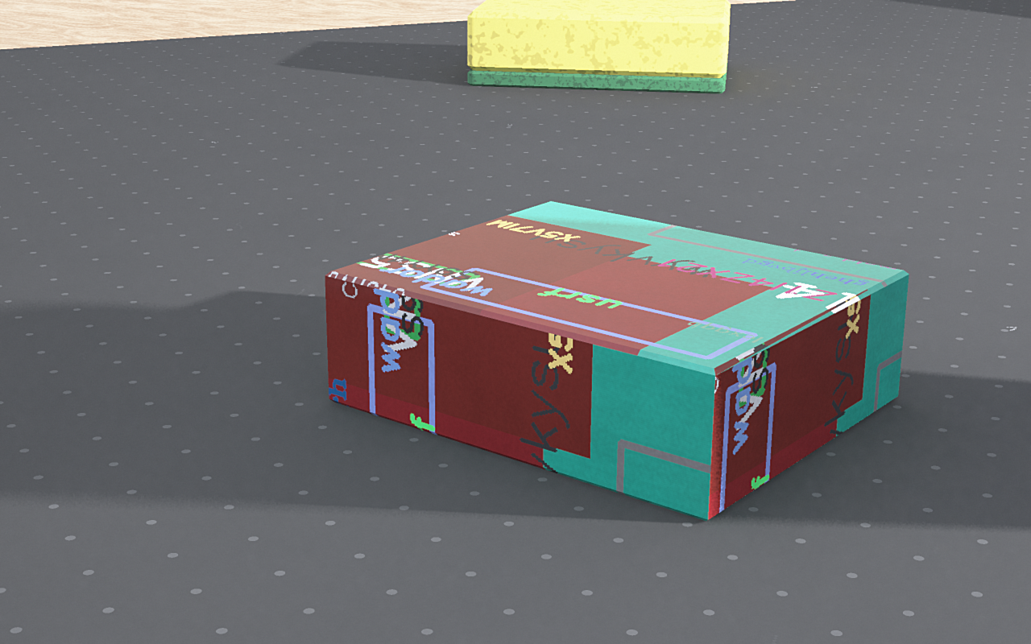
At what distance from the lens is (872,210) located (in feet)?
1.452

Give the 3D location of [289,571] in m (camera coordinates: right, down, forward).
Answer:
(-0.034, 0.037, 0.235)

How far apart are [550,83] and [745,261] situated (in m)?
0.331

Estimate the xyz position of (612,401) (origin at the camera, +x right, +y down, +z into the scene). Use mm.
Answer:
(16, 13, 257)

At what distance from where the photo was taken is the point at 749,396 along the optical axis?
254mm

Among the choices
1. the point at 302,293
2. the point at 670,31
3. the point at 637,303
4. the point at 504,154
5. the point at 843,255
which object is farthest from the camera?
the point at 670,31

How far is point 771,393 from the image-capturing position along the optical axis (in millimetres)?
260

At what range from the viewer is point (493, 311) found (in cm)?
27.0

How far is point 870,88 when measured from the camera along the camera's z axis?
24.62 inches

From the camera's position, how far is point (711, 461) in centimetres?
24.8

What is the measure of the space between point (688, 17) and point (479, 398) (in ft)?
1.189

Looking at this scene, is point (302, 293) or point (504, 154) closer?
point (302, 293)

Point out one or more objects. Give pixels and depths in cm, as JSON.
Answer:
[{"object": "sponge", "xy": [600, 44], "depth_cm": 61.2}]

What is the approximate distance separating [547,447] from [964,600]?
74mm

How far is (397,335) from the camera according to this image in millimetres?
285

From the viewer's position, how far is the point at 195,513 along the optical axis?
0.834 ft

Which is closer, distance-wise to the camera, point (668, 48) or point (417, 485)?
point (417, 485)

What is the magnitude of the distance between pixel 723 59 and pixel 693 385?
38.2cm
